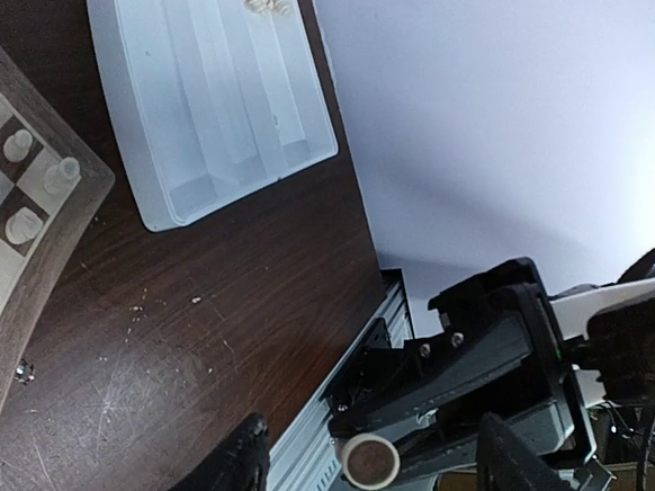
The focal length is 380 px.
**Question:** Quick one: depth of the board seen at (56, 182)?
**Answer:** 0.175 m

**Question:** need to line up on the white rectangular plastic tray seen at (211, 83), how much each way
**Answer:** 0.161 m to the left; 0.089 m up

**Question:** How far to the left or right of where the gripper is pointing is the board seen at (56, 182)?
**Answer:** 0.194 m to the left

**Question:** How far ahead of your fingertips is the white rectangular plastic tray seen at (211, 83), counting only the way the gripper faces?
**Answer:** 0.298 m

